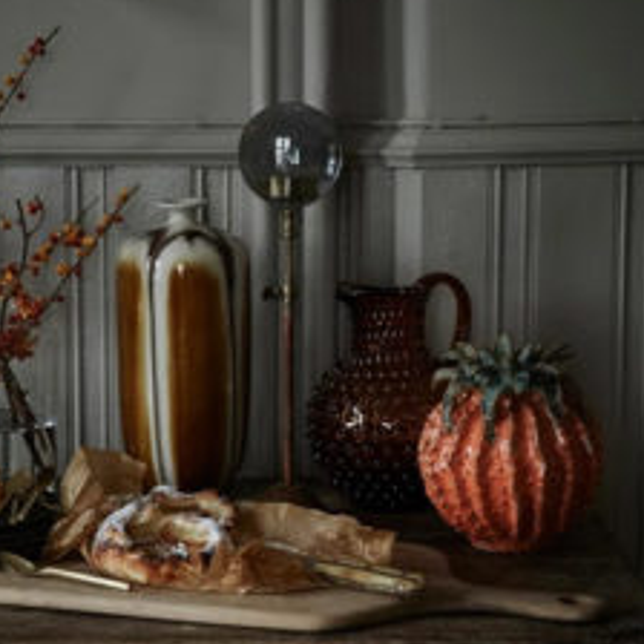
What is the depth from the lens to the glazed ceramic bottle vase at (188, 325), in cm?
173.9
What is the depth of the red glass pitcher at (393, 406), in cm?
177.0
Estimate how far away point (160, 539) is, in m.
1.448
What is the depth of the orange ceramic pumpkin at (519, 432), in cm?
153.5
